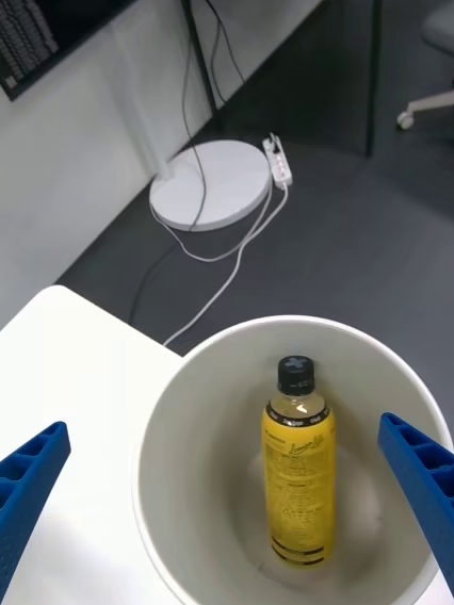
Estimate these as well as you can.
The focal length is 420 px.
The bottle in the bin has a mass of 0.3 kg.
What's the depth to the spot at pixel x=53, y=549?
0.484m

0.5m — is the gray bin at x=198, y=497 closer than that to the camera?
yes

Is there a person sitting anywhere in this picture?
No, nobody is visible in the picture.

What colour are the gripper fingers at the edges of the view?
The gripper fingers are blue.

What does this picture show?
A capped bottle stands inside a round white bin at a white table, with blue gripper fingers at the sides and cables and a power strip near a round white base on the dark floor behind.

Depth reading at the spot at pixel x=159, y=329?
1.498m

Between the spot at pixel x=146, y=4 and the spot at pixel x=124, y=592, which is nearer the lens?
the spot at pixel x=124, y=592

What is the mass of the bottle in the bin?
0.3 kg

